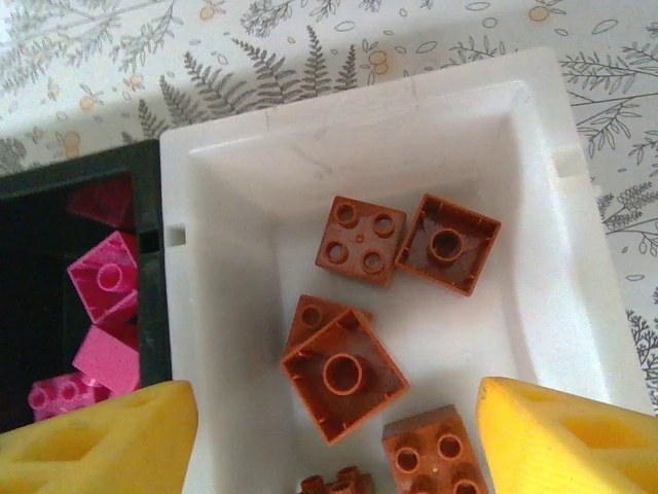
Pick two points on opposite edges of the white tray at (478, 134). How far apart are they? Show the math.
True size ≈ 12.0 cm
Edge pixels: (171, 337), (604, 240)
Apparent size = √((604 − 171)² + (337 − 240)²) = 444 px
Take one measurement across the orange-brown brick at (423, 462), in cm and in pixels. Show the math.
True size ≈ 3.1 cm
Edge pixels: (393, 473), (472, 447)
Apparent size = √((472 − 393)² + (473 − 447)²) = 83 px
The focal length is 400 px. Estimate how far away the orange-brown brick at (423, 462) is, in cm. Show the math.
Distance = focal length × true size / apparent size = 400 × 3.1 / 83 = 14.9 cm
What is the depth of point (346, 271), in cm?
16.6
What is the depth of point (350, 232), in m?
0.168
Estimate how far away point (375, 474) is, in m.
0.170
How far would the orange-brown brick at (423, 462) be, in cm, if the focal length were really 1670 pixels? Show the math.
Distance = focal length × true size / apparent size = 1670 × 3.1 / 83 = 62.4 cm
